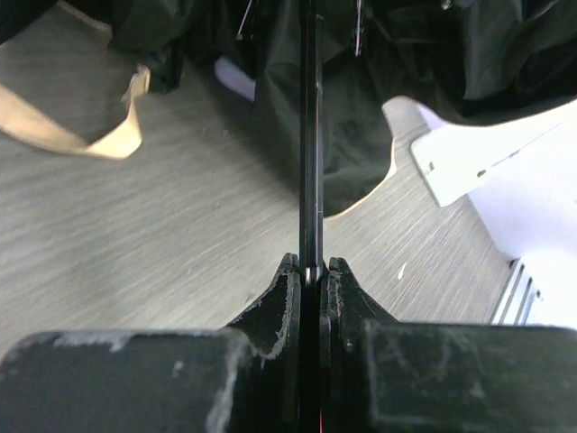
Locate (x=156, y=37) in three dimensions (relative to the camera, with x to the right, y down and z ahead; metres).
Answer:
(-0.090, -0.124, 0.277)

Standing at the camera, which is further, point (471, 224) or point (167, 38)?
point (471, 224)

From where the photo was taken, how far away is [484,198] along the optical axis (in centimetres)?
68.0

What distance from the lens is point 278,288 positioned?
0.109m

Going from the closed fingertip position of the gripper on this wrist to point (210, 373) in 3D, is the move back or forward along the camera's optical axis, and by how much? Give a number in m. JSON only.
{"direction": "back", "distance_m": 0.115}

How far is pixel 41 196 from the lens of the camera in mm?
258

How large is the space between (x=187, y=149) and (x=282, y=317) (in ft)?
0.903

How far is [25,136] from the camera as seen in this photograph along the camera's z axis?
0.266m

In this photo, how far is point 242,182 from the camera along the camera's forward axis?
360 millimetres

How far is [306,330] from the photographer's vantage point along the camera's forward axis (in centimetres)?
11.1

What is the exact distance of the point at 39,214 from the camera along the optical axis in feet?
0.832

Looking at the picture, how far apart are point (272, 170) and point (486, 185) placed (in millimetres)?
470

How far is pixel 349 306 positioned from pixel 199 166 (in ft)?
0.882

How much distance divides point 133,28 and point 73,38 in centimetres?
7.5

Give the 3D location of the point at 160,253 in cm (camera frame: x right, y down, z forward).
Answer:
(-9.1, 2.7, 29.0)

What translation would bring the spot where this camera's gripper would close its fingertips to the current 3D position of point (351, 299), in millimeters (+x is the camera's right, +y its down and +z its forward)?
(5, 2, -51)

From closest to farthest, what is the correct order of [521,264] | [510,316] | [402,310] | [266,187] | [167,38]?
1. [167,38]
2. [266,187]
3. [402,310]
4. [510,316]
5. [521,264]

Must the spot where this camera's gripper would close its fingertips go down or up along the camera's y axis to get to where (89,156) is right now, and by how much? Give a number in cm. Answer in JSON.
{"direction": "up", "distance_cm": 6.1}

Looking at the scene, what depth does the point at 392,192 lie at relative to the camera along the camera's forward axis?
1.659 feet

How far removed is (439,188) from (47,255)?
492 mm

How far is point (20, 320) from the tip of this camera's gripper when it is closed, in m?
0.182

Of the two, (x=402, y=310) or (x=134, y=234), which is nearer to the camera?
(x=134, y=234)

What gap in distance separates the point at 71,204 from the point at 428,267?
15.81 inches

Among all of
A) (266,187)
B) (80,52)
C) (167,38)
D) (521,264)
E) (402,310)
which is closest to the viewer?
(167,38)

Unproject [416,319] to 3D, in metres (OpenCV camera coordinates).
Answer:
(0.152, 0.122, 0.445)

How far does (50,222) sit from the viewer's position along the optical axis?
0.256 meters

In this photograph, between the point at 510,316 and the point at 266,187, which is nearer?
the point at 266,187
